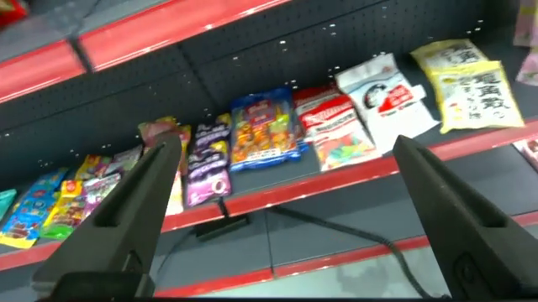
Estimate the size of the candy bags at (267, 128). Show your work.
Real span ≈ 17.0 cm
Endpoints: (230, 138), (299, 121)
Span in the image = √((299 − 230)² + (138 − 121)²) = 71 px
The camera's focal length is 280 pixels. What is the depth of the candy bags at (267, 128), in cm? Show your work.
Distance from the camera = focal length × real span ÷ span in the image = 280 × 17.0 ÷ 71 = 67.0 cm
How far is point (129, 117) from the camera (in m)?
0.758
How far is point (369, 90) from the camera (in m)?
0.611
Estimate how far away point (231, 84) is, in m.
0.711
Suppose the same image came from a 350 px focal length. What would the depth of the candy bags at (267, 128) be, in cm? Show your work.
Distance from the camera = focal length × real span ÷ span in the image = 350 × 17.0 ÷ 71 = 83.8 cm
